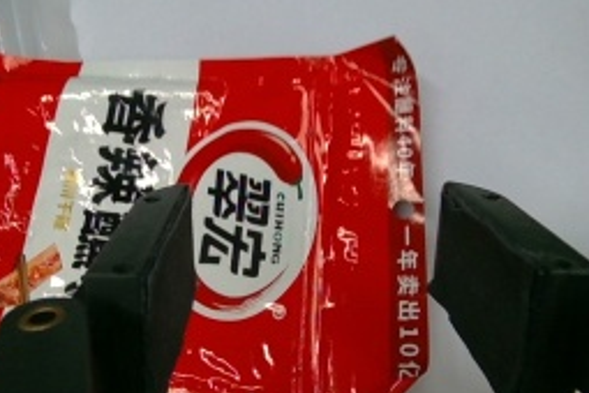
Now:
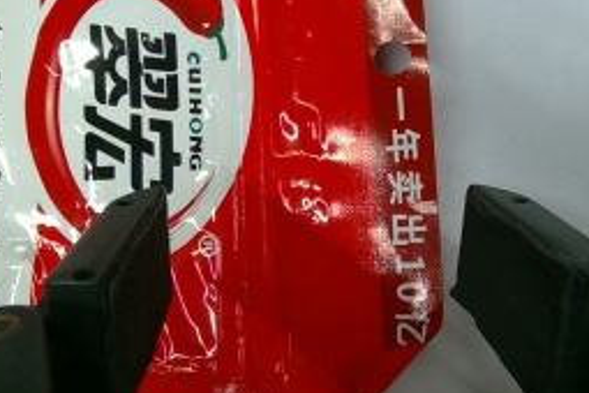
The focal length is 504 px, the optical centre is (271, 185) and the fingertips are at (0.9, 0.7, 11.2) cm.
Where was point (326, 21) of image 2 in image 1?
[365, 185]
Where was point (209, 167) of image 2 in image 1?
[284, 263]
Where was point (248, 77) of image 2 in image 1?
[314, 211]
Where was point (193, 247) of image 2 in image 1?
[268, 312]
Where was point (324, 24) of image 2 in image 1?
[364, 186]
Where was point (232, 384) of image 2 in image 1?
out of view
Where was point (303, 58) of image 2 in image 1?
[350, 204]
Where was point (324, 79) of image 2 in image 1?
[361, 217]
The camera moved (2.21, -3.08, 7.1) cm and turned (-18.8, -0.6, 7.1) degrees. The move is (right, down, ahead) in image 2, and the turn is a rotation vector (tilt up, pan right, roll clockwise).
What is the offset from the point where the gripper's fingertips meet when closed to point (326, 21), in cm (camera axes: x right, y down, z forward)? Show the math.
Match in image 1: (365, 185)
Lens distortion: small
Corrected for the turn = (365, 185) rotated by (18.8, 0.6, -7.1) degrees = (365, 1)
Shift in x = 365 - 326 = 39 px
Pixels from centre = 365 - 271 = 94 px
Depth = (focal length · move right - pixels from centre · move ahead) / shift = (504 · 2.21 - 94 · 7.1) / 39 = (1113.84 - 667.4) / 39 = 446.44 / 39 = 11.4 cm
Right of the camera = (x - centre x) · depth / focal length = (326 - 271) · 11.4 / 504 = 1.2 cm
Down from the camera = (y - centre y) · depth / focal length = (21 - 185) · 11.4 / 504 = -3.7 cm
Offset = (right, down, depth) - fingertips = (1.2, -3.7, 11.4) - (0.9, 0.7, 11.2) = (0.3, -4.4, 0.2) cm
Between the fingers? no
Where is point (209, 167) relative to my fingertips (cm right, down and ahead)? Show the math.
Match in image 1: (284, 263)
Lens distortion: small
Corrected for the turn = (284, 263) rotated by (18.8, 0.6, -7.1) degrees = (289, 94)
Shift in x = 289 - 209 = 80 px
Pixels from centre = 289 - 271 = 18 px
Depth = (focal length · move right - pixels from centre · move ahead) / shift = (504 · 2.21 - 18 · 7.1) / 80 = (1113.84 - 127.8) / 80 = 986.04 / 80 = 12.3 cm
Right of the camera = (x - centre x) · depth / focal length = (209 - 271) · 12.3 / 504 = -1.5 cm
Down from the camera = (y - centre y) · depth / focal length = (167 - 185) · 12.3 / 504 = -0.4 cm
Offset = (right, down, depth) - fingertips = (-1.5, -0.4, 12.3) - (0.9, 0.7, 11.2) = (-2.4, -1.1, 1.1) cm
Between the fingers? maybe
